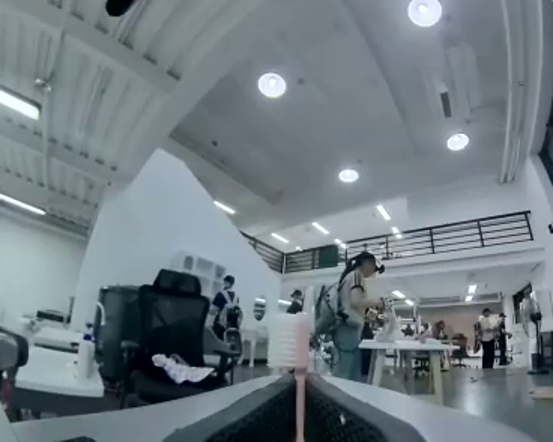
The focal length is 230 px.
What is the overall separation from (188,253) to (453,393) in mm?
4507

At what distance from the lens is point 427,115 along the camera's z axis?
15.002 ft

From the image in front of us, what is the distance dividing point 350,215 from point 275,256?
125.66 inches

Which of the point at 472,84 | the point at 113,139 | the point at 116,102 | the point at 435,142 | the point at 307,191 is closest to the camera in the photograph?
the point at 116,102

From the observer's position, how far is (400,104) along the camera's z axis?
4.606 meters

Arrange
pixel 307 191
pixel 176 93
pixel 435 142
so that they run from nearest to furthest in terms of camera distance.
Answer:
pixel 176 93, pixel 435 142, pixel 307 191

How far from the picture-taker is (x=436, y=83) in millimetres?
3330

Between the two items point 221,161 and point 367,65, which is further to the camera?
point 221,161

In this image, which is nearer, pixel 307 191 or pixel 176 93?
pixel 176 93

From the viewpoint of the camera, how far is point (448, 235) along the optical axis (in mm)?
4862

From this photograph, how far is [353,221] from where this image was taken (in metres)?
8.563

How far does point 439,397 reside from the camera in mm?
832

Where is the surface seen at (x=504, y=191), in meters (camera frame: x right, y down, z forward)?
(5.765, -1.050, 4.264)

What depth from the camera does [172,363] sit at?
1.088 m

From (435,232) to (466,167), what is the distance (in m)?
2.123

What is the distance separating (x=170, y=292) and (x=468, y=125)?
247.88 inches

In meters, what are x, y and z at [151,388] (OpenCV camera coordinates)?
(-0.628, 0.765, 0.835)

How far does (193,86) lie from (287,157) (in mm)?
5380

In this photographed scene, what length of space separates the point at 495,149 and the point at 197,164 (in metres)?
8.404

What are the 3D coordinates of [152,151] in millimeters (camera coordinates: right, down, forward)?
(-1251, -735, 2197)

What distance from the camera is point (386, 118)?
16.503 ft

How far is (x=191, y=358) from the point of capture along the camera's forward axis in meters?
1.288

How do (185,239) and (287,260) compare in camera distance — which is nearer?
(185,239)
